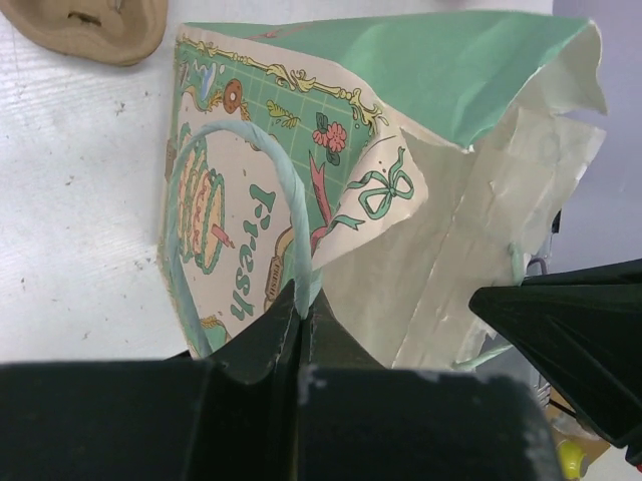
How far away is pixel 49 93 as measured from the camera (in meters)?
0.326

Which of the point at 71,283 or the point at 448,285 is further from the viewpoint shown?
the point at 71,283

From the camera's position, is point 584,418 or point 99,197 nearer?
point 584,418

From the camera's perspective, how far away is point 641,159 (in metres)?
0.603

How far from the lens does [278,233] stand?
161 millimetres

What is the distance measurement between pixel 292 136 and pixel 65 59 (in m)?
0.279

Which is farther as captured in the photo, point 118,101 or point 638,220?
point 638,220

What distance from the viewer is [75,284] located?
1.240 ft

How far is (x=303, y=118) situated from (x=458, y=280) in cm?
12.4

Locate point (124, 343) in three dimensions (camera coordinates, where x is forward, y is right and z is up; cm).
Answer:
(41.9, -20.7, -10.5)

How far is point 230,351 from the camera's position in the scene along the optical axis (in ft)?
0.269

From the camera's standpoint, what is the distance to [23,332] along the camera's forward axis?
36.8cm

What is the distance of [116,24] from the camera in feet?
1.031

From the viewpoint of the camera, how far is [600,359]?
157mm

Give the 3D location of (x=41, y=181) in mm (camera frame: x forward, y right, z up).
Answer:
(341, -243, 55)

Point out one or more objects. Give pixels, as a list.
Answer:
- bag (451, 80)

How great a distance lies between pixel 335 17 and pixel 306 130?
0.337m

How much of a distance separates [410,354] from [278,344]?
181 mm
